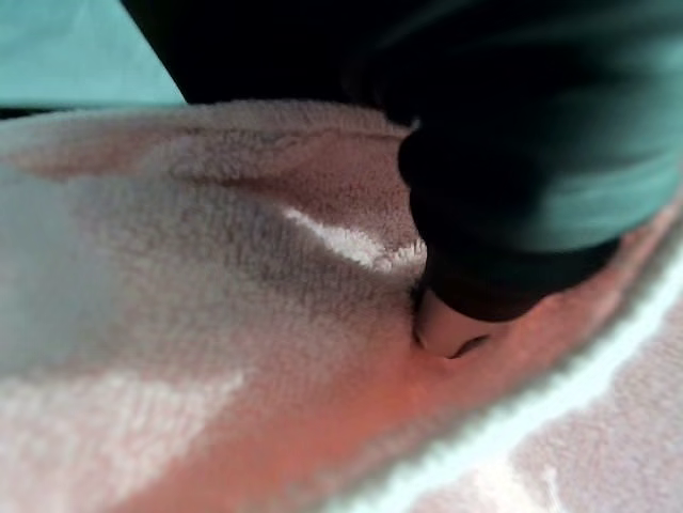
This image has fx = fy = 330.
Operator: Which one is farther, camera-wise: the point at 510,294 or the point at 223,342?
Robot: I think the point at 223,342.
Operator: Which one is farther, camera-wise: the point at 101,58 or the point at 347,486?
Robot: I think the point at 101,58.
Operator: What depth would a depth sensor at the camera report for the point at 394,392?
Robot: Depth: 0.121 m.
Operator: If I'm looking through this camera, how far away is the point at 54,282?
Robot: Somewhere near 0.114 m.
